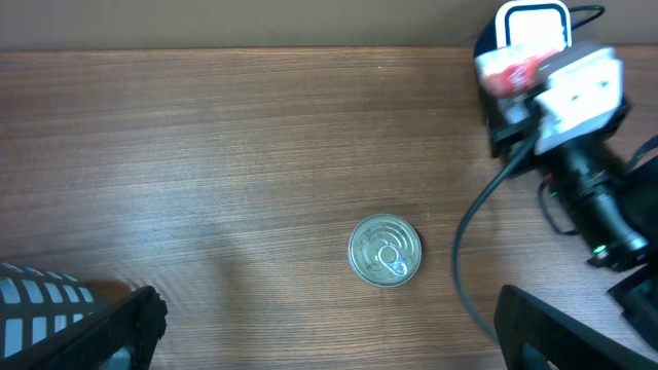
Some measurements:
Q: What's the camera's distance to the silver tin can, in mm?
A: 346 millimeters
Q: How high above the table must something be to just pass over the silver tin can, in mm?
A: 32 millimeters
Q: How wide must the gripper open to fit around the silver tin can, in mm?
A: 74 millimeters
